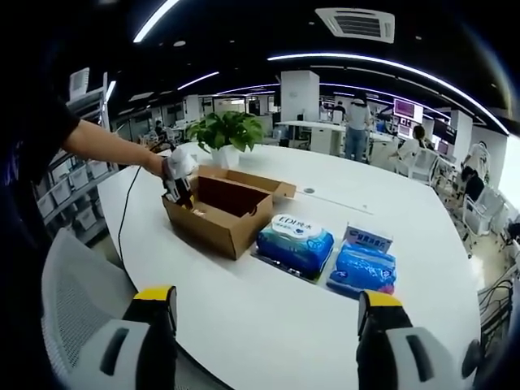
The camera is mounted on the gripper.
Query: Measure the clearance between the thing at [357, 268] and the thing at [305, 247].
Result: Approximately 2.0 centimeters.
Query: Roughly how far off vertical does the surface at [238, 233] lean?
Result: Approximately 1°.
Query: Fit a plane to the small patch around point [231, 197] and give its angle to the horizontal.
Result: Approximately 84°.
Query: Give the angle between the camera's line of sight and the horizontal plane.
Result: Approximately 28°.
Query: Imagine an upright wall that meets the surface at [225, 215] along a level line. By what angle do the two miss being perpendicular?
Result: Approximately 3°.
